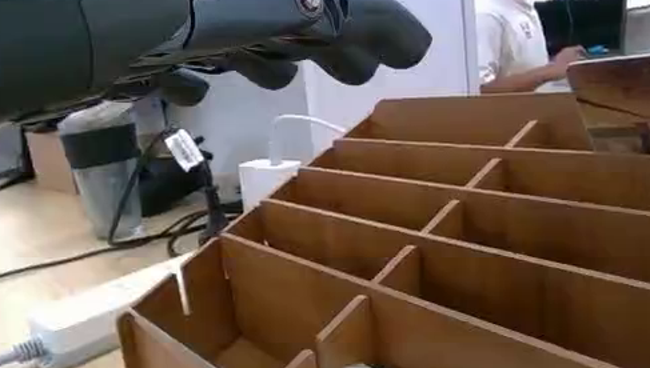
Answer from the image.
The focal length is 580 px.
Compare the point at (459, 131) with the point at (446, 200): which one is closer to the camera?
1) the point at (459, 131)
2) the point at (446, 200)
2)
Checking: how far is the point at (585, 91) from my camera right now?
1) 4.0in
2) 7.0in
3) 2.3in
2)
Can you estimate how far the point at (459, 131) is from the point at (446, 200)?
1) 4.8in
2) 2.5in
2)
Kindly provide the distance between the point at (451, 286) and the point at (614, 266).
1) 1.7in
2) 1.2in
1)
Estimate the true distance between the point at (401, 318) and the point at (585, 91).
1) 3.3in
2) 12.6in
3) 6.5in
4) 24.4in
1)
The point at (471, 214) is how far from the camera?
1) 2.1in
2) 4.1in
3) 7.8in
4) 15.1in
3)
